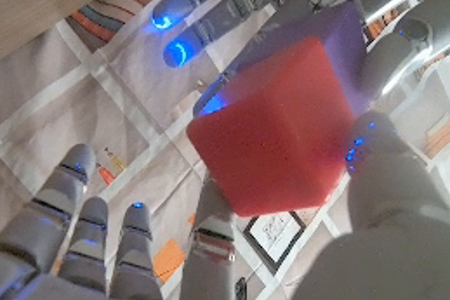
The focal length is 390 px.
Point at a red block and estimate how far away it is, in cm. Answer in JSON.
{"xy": [270, 141], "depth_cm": 12.5}
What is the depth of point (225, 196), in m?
0.145
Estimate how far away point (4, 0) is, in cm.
39.1
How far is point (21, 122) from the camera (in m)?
0.520
